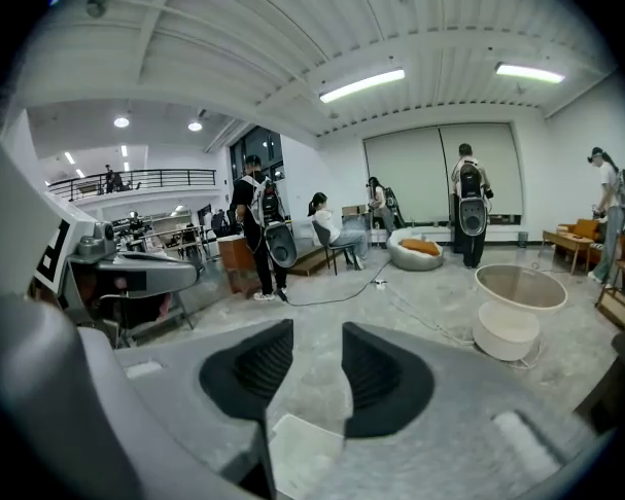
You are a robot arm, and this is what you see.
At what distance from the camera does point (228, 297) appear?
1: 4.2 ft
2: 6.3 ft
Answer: 2
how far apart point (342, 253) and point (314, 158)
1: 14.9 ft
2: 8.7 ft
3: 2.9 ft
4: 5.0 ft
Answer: 2
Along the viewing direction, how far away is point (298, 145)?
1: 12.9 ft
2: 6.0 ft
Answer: 1
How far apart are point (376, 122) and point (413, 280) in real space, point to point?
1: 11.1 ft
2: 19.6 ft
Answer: 1
